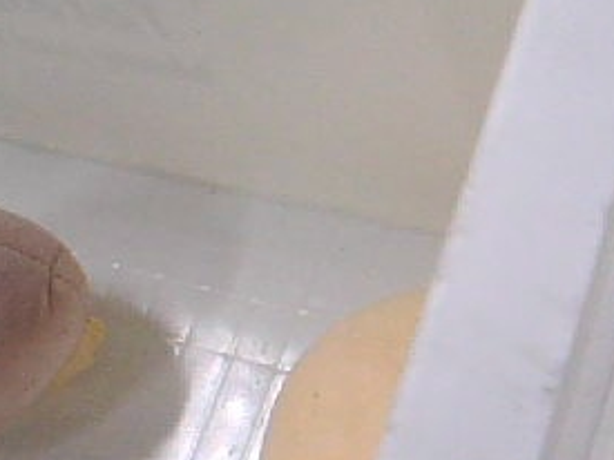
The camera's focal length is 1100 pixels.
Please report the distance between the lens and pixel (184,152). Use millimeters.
Pixel (184,152) sits about 361 mm away.
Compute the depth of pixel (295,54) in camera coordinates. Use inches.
Approximately 11.0 in.
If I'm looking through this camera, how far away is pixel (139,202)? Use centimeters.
The camera is 38.6 cm from pixel (139,202).
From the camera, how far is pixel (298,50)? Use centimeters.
The camera is 27.8 cm from pixel (298,50).
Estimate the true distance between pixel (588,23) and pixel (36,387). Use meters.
Estimated: 0.260 m.
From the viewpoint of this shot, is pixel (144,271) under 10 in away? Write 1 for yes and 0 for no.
0
